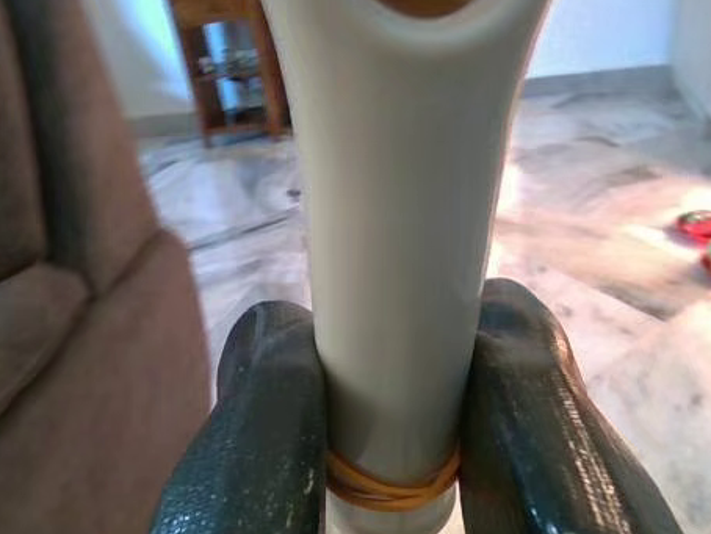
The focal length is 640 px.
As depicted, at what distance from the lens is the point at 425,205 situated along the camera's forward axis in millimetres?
65

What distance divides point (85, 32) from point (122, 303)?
345 millimetres

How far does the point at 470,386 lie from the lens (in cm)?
8.1

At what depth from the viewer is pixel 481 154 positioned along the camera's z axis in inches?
2.56

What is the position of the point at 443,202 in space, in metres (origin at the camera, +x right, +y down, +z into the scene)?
(0.009, -0.006, 0.065)

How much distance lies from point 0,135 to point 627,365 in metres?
1.120

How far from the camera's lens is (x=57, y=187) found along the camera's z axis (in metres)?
0.782

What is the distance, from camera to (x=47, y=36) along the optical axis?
77.5 centimetres

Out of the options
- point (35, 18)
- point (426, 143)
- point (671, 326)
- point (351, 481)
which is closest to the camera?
point (426, 143)

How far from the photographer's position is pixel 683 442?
1070 millimetres

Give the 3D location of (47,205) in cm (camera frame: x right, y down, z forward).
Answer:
(-37.6, -7.5, 77.9)

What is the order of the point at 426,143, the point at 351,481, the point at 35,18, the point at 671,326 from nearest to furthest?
the point at 426,143 → the point at 351,481 → the point at 35,18 → the point at 671,326

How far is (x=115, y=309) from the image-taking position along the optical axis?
80.8 centimetres

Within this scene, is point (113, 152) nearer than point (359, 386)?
No

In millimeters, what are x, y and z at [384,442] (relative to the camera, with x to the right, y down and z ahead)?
(4, 23, 83)

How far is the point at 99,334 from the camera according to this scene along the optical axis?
0.777m

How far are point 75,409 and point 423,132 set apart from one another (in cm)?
76.9

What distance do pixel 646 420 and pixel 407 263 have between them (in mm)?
1198

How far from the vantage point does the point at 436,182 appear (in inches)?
2.50

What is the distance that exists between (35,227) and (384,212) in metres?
0.799

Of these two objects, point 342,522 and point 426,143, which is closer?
point 426,143

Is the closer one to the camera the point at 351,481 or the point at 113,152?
the point at 351,481

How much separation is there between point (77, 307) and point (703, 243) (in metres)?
1.412
